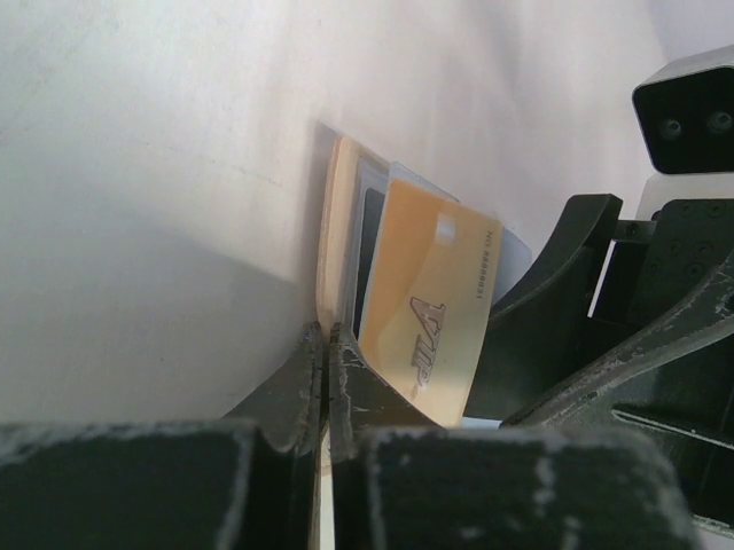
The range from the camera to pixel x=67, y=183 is 10.0 cm.
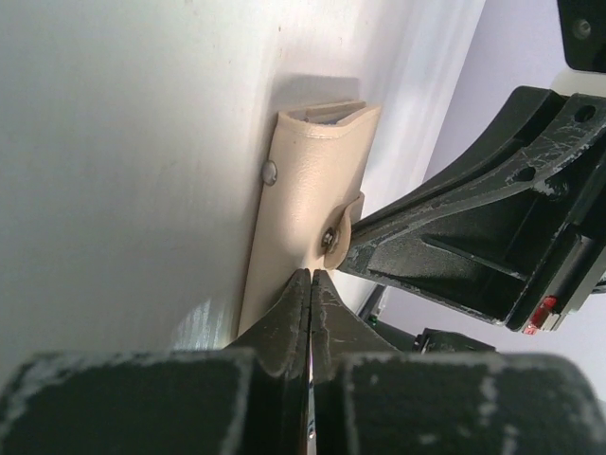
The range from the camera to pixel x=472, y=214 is 16.7 cm.
